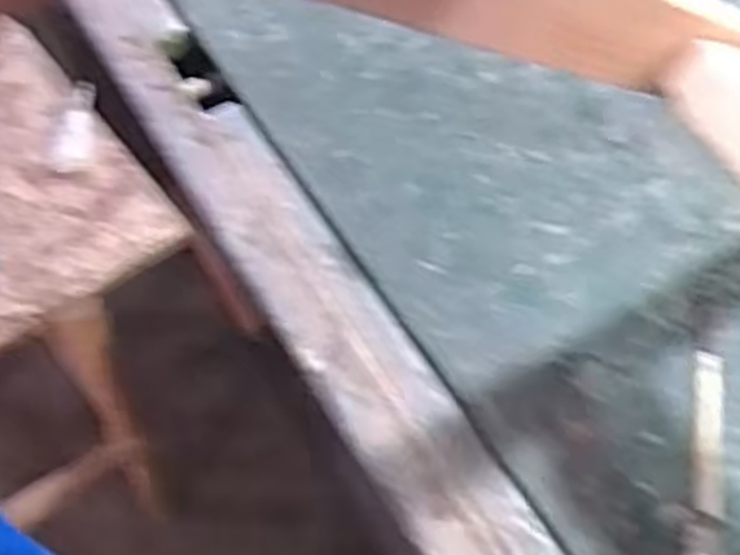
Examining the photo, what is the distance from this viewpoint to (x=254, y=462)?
1.36m

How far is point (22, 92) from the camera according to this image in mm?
887

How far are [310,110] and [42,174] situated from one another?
0.23 m

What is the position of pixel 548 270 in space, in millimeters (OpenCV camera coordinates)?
(137, -5, 751)

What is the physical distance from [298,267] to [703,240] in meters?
0.32

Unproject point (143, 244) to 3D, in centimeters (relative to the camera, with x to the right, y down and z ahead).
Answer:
(-18.1, -2.7, 79.4)

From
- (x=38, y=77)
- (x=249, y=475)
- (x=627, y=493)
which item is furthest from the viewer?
(x=249, y=475)

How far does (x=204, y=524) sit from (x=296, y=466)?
0.463 feet

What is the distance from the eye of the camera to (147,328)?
4.903ft

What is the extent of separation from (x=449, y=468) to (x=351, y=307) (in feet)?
0.48

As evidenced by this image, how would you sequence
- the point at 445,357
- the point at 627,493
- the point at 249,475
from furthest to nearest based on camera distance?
the point at 249,475 > the point at 445,357 > the point at 627,493

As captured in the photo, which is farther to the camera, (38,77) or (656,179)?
(38,77)

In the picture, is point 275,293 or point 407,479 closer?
point 407,479

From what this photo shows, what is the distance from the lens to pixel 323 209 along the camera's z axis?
2.562 feet

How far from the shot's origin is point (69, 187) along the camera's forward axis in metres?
0.83

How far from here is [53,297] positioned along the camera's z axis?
0.77 m

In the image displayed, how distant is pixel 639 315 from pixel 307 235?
260 mm

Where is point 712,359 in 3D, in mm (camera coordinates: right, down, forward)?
(242, 58, 689)

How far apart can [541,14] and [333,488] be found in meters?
0.93

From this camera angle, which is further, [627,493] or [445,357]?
[445,357]

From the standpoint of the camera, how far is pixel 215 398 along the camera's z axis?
4.912 feet

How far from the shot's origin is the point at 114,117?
848 mm

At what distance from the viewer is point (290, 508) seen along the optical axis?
1298mm
